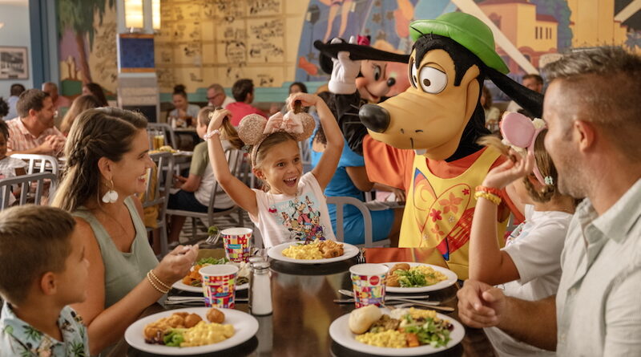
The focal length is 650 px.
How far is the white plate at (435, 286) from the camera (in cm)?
168.1
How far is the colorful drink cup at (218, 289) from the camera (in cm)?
157.8
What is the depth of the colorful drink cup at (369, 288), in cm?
153.1
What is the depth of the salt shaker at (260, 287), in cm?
154.9
